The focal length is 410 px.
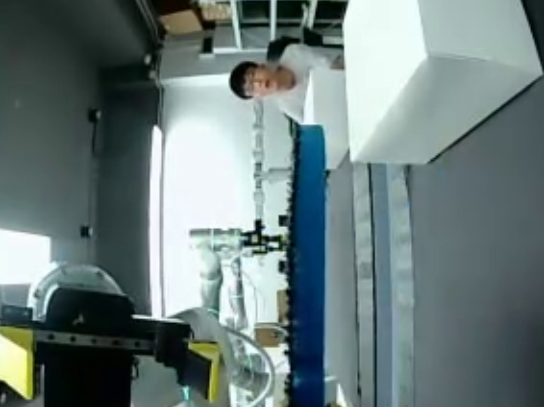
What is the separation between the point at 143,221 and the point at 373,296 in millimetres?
4075

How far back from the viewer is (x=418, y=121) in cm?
50.2

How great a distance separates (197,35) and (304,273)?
5.52 meters

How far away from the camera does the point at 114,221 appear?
15.633 ft

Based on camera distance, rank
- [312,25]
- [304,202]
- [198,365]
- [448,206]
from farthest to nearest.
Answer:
1. [312,25]
2. [448,206]
3. [198,365]
4. [304,202]

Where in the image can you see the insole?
(308, 361)

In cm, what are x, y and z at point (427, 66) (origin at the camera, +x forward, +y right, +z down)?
(35.9, 14.8, -13.9)

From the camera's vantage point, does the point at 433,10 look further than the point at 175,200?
No

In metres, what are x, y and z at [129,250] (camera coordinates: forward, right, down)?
(4.708, -1.746, 0.534)

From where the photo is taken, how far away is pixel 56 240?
3910 mm

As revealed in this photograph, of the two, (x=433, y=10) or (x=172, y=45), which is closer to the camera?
(x=433, y=10)

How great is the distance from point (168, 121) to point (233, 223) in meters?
1.58

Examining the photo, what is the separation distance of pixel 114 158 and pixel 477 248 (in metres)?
5.00

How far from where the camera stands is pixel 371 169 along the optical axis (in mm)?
1200

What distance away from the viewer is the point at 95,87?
4834mm

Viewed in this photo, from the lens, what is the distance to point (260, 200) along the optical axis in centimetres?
407.1

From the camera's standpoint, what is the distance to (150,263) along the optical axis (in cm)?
465.0

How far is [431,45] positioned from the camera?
1.113ft
